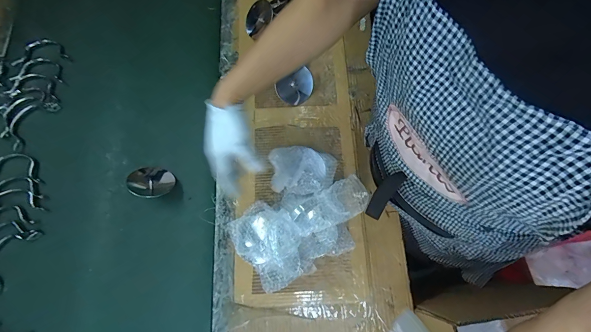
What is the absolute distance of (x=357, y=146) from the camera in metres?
0.628

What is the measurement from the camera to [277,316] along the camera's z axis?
537 millimetres

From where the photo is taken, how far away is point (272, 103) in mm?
649

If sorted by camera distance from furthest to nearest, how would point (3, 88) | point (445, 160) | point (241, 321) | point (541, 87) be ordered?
point (3, 88)
point (241, 321)
point (445, 160)
point (541, 87)

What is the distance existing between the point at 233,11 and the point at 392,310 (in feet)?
2.350

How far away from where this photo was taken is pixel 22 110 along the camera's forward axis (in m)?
0.653

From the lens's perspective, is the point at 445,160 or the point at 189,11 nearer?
the point at 445,160

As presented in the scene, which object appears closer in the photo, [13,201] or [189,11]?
[13,201]

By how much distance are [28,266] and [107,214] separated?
0.525ft

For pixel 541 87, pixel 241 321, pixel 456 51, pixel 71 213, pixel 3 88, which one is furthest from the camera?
pixel 3 88

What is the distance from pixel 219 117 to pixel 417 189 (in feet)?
0.983

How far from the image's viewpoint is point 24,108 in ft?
2.154

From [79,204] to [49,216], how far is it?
0.059 metres

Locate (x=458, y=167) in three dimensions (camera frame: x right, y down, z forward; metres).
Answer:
(0.130, 0.001, 0.243)

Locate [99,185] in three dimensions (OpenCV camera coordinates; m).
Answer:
(-0.395, 0.039, 0.614)

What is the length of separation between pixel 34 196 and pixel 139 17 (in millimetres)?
608

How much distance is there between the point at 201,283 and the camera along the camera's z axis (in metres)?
0.662

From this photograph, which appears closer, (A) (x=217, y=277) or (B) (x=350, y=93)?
(A) (x=217, y=277)

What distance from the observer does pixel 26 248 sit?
571mm

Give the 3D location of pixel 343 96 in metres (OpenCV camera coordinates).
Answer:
(0.104, -0.150, 0.663)

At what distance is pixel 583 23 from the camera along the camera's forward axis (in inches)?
5.86

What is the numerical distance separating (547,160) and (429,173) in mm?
145

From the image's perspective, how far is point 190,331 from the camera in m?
0.633
